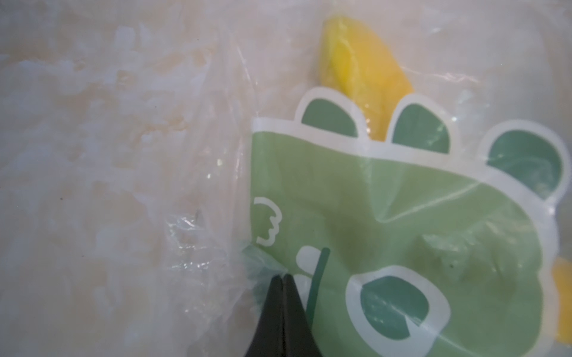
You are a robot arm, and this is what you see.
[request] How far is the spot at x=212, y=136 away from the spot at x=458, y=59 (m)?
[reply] 0.158
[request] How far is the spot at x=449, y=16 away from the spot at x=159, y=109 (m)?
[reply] 0.192
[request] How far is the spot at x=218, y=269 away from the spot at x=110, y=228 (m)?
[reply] 0.061
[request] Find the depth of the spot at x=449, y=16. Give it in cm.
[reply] 13.1
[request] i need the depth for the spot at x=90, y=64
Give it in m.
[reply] 0.121
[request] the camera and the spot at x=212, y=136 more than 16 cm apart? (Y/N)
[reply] N
